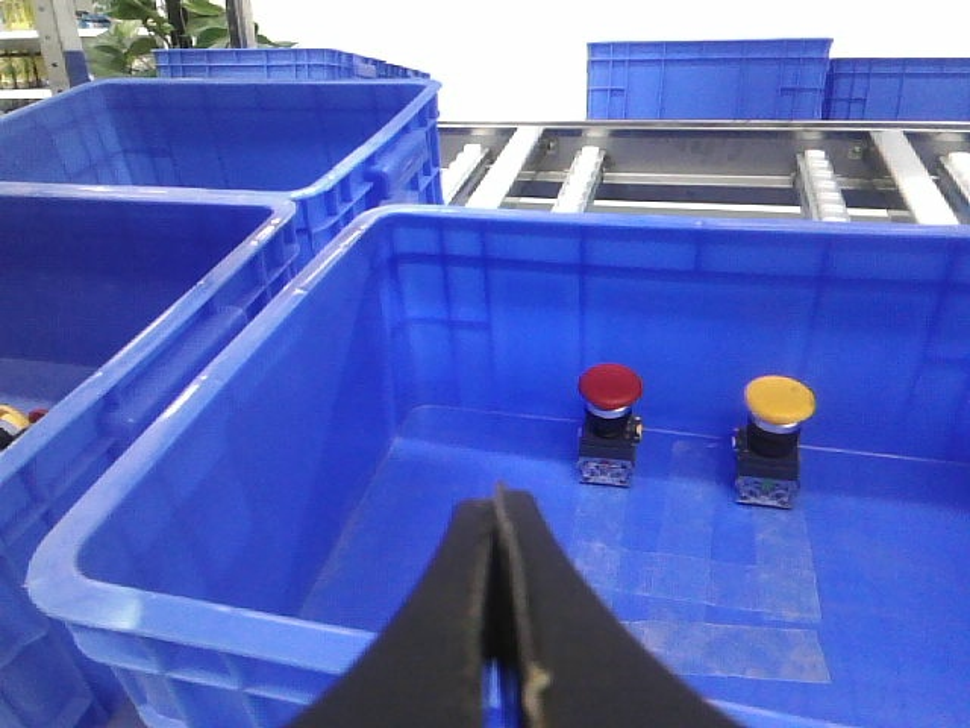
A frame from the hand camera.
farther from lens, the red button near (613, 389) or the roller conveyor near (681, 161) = roller conveyor
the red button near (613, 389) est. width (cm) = 4
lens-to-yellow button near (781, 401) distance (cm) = 40
